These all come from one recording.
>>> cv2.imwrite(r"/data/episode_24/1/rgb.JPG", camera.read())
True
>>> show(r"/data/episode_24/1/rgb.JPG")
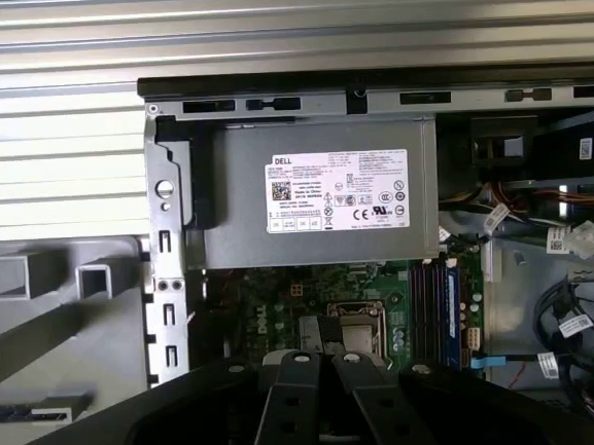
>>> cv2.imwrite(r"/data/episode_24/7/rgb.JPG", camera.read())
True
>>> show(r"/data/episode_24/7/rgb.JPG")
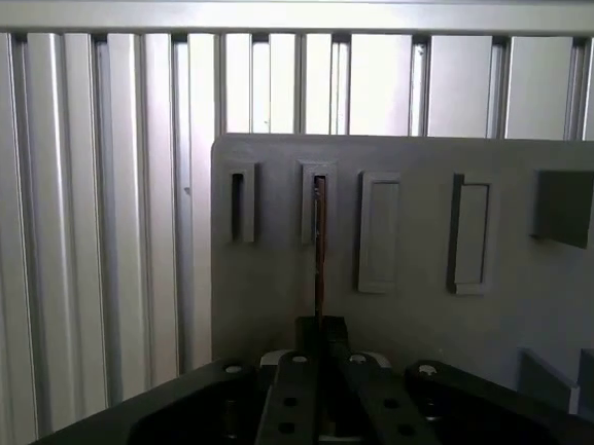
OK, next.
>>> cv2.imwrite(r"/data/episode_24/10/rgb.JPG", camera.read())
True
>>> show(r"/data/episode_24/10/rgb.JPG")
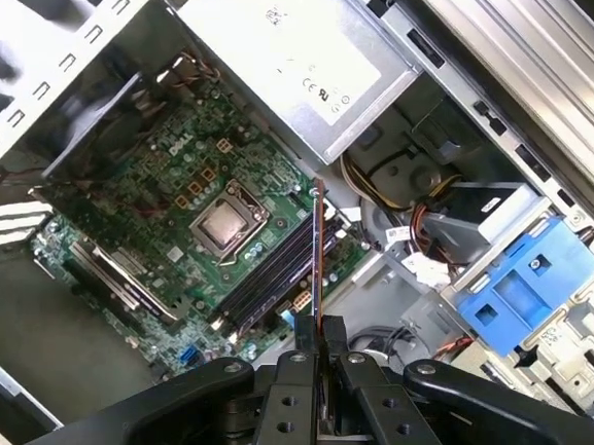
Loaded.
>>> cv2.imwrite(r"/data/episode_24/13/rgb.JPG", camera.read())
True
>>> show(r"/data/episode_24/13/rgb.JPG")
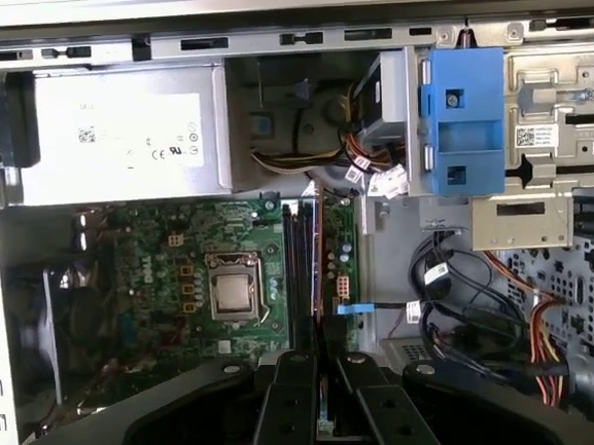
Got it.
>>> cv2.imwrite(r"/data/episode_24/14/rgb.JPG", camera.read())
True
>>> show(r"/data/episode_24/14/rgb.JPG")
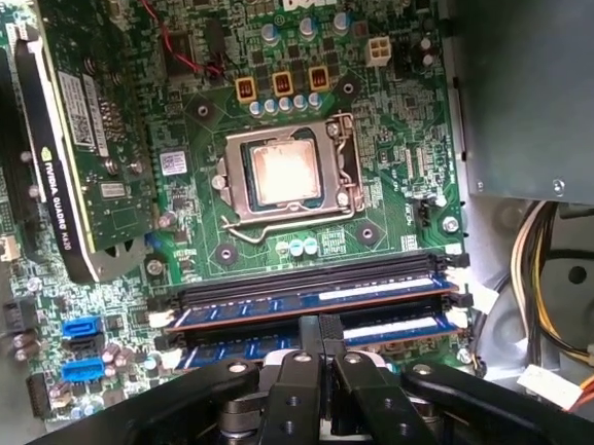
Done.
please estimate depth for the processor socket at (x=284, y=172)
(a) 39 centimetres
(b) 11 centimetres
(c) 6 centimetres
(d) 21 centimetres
(d) 21 centimetres
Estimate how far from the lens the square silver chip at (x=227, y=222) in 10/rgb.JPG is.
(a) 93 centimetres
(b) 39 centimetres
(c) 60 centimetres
(b) 39 centimetres
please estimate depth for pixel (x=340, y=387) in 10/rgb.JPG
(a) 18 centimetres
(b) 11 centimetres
(b) 11 centimetres
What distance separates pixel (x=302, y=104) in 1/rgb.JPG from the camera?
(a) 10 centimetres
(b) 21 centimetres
(b) 21 centimetres
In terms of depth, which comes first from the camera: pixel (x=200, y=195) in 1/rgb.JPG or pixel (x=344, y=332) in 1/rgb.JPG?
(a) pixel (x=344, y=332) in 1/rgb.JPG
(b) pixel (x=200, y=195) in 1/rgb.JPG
(b) pixel (x=200, y=195) in 1/rgb.JPG
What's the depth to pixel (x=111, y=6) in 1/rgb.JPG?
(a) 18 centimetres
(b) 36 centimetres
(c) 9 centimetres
(b) 36 centimetres
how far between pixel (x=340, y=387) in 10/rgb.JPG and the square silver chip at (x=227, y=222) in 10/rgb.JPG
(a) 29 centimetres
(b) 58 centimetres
(a) 29 centimetres
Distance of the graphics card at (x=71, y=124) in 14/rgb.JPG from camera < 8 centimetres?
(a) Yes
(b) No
(b) No
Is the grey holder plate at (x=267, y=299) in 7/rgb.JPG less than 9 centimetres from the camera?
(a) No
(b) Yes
(a) No
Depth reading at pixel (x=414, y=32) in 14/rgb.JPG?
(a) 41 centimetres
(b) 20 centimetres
(b) 20 centimetres
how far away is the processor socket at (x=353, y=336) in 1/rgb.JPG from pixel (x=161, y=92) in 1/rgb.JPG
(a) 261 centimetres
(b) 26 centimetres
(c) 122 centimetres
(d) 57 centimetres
(b) 26 centimetres
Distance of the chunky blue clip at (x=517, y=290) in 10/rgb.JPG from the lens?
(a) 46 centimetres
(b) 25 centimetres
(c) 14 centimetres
(b) 25 centimetres
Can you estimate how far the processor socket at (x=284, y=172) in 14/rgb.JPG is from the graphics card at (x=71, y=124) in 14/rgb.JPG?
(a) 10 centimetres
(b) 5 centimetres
(a) 10 centimetres
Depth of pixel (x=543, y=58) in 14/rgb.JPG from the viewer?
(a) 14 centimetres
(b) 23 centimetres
(a) 14 centimetres
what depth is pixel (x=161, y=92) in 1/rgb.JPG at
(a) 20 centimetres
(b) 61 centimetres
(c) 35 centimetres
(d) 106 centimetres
(a) 20 centimetres
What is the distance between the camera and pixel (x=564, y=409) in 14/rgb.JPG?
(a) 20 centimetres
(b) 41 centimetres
(a) 20 centimetres
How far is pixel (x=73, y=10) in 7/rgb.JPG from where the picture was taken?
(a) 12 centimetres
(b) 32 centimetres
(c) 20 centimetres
(c) 20 centimetres
